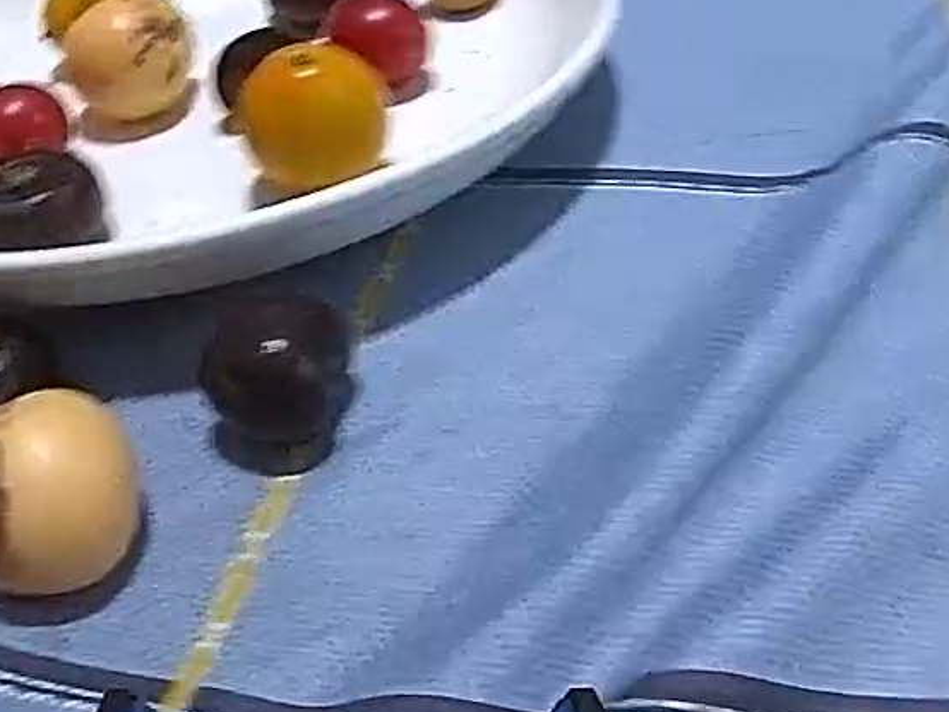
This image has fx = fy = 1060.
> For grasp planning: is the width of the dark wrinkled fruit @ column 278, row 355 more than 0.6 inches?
yes
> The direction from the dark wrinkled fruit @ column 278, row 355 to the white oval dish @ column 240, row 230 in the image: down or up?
up
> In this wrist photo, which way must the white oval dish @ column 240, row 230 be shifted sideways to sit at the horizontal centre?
right
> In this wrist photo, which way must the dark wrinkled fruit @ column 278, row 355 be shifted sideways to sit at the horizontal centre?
right
